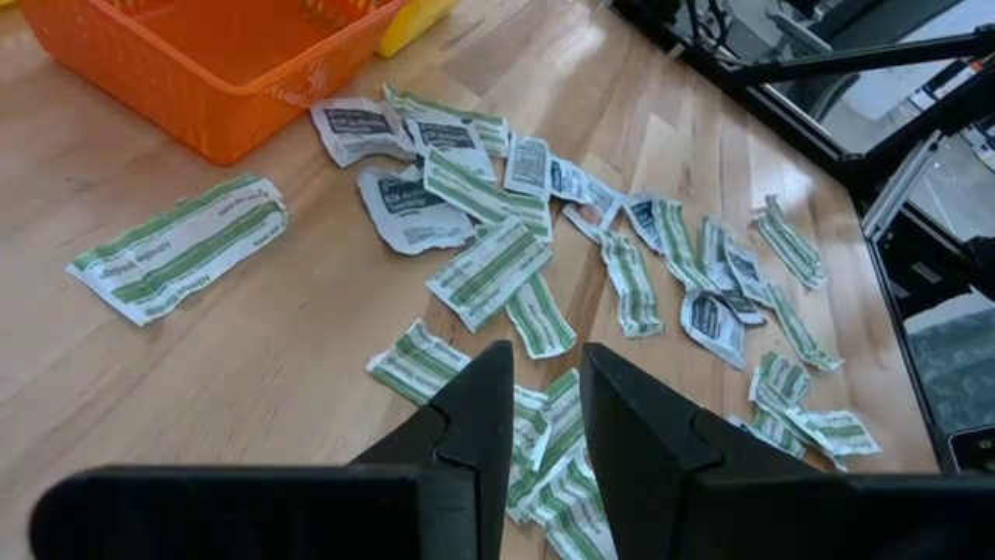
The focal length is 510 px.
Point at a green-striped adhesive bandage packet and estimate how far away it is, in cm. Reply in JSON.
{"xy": [143, 271], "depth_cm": 19.2}
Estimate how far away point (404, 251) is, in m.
0.257
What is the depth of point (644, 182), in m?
0.423
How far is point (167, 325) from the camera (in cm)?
18.5
